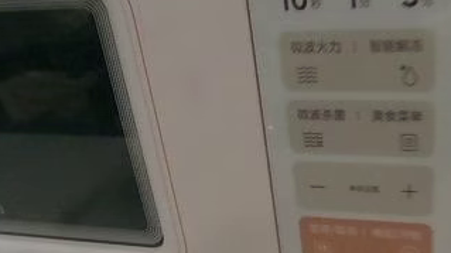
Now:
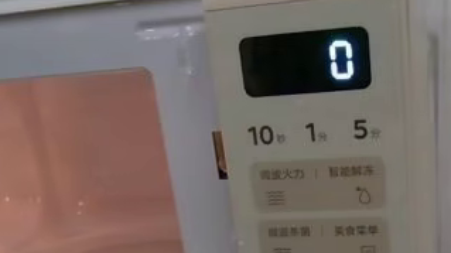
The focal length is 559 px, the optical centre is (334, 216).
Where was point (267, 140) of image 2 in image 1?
[300, 5]
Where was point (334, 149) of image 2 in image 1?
[377, 18]
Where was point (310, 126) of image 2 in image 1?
out of view
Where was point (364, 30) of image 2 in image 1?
out of view
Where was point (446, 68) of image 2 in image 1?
out of view
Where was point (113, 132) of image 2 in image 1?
hidden
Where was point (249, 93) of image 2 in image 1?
out of view
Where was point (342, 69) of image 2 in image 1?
out of view
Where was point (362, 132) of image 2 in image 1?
out of view
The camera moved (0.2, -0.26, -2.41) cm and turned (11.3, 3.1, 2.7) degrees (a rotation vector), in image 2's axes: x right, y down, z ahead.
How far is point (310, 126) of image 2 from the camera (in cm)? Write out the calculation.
Match in image 1: out of view, so can't triangulate
Estimated depth ≈ 22.7 cm
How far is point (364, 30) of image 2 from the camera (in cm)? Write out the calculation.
Match in image 1: out of view, so can't triangulate
Estimated depth ≈ 21.1 cm
